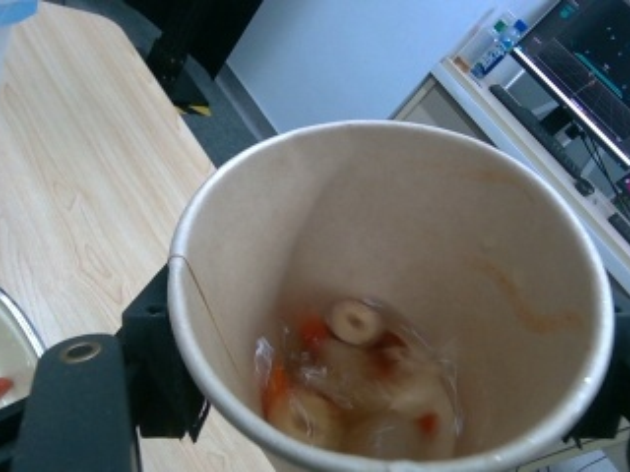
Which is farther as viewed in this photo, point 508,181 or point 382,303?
point 382,303

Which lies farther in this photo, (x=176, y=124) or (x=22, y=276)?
(x=176, y=124)

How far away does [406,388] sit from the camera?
120mm

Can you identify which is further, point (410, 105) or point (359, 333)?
point (410, 105)

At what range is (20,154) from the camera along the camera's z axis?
1.243 feet

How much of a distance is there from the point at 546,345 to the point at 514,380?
0.012m

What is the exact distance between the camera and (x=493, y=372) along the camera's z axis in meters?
0.096

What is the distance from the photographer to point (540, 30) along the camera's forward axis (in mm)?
1486

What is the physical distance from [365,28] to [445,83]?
0.347 meters

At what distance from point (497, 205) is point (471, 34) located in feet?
4.558

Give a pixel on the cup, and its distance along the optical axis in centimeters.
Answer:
(392,295), 13.6 centimeters

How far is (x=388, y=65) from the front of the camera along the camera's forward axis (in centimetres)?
141.9

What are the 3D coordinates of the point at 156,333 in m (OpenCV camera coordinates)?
(-0.026, 0.016, 0.071)

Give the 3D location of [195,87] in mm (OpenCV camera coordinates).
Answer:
(-473, -592, 1711)

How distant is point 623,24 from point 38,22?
5.385ft

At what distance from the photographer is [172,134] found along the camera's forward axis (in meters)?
0.518

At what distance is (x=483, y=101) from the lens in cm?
129.6

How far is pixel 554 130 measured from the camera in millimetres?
1596
